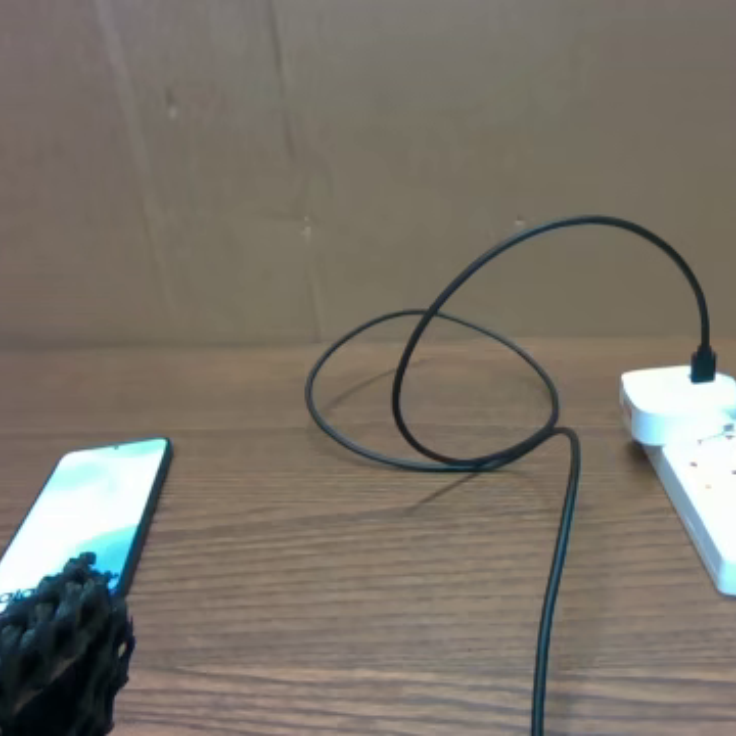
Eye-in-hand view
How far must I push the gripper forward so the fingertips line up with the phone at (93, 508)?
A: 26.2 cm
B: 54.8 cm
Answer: A
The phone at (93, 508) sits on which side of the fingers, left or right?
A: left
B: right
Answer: A
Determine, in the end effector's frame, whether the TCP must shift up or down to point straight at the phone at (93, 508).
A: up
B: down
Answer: B
